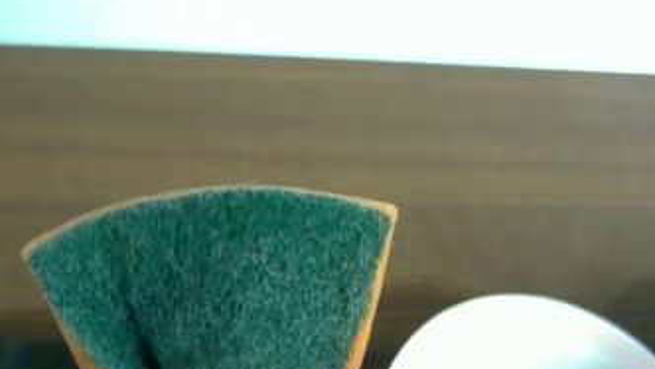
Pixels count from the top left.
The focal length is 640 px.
Q1. How far away from the viewer does the sponge at (218, 316) sit?
A1. 9.2 cm

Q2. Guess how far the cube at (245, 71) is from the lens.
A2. Not in frame

